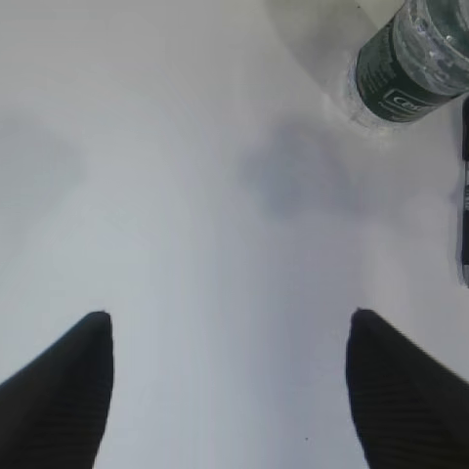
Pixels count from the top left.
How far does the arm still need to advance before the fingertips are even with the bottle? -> 0.149m
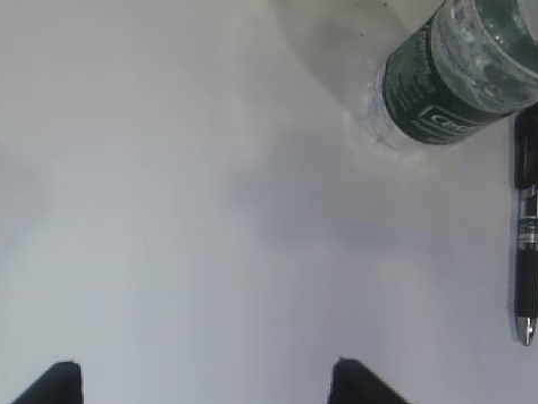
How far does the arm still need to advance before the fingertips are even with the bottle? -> 0.139m
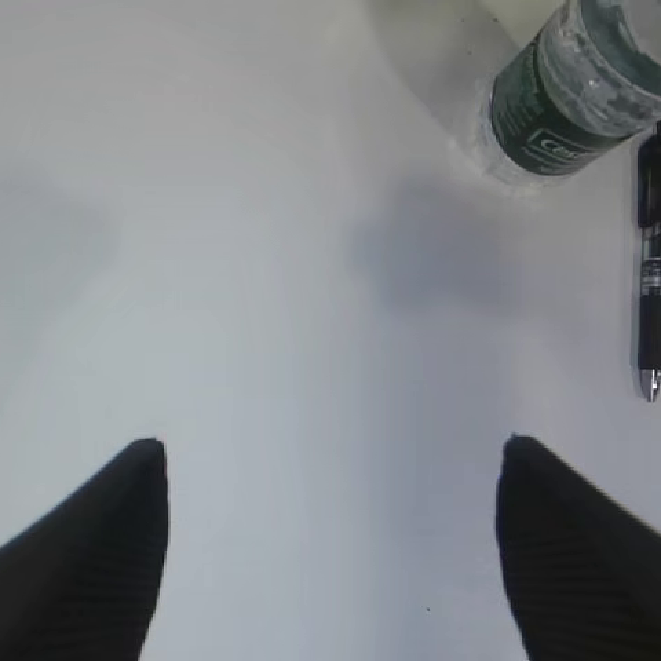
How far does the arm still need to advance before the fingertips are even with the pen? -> 0.260m
